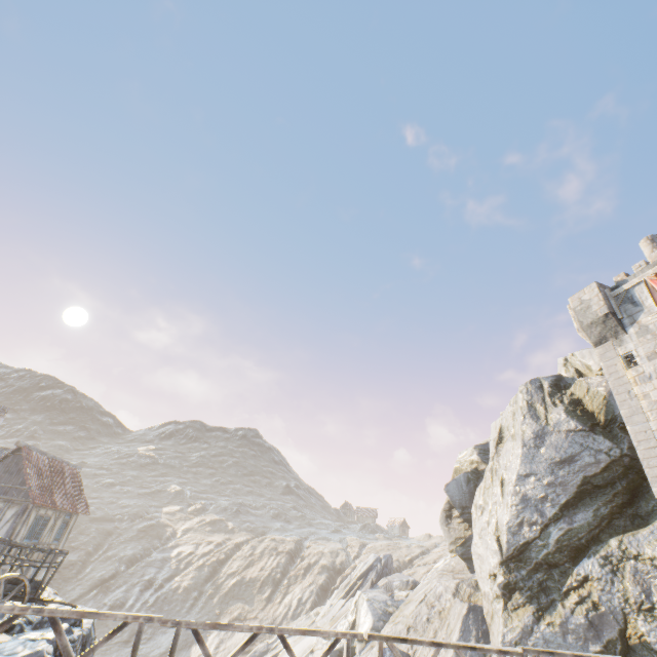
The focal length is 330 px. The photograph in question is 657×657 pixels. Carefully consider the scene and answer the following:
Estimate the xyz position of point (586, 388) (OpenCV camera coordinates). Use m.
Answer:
(14.13, 3.29, 17.98)

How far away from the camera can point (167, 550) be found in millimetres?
48219

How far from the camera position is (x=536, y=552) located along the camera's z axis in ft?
50.4

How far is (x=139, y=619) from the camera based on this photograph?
439cm

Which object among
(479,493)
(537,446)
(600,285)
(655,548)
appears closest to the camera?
(655,548)

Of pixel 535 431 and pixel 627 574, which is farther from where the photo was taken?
pixel 535 431

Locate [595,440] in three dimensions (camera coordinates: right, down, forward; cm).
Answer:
(1276, 536, 1567)

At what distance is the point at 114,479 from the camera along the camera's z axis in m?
72.6

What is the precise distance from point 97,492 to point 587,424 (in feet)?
265

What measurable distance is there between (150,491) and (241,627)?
83163 mm

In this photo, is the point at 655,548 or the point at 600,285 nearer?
the point at 655,548

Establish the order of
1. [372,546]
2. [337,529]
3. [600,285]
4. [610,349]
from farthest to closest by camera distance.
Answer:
[337,529], [372,546], [600,285], [610,349]

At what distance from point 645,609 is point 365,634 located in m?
14.4

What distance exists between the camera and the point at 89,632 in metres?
8.55

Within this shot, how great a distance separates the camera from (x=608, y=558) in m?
13.5

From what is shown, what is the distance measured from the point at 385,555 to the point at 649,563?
25.5m

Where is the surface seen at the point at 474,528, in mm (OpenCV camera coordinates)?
(9560, 13049, 21469)

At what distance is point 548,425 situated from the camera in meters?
17.5

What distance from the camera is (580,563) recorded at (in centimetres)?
1414

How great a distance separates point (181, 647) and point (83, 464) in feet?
203

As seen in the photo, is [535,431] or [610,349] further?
[535,431]

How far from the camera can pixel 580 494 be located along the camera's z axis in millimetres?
15305

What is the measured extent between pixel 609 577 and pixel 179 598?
44289 mm
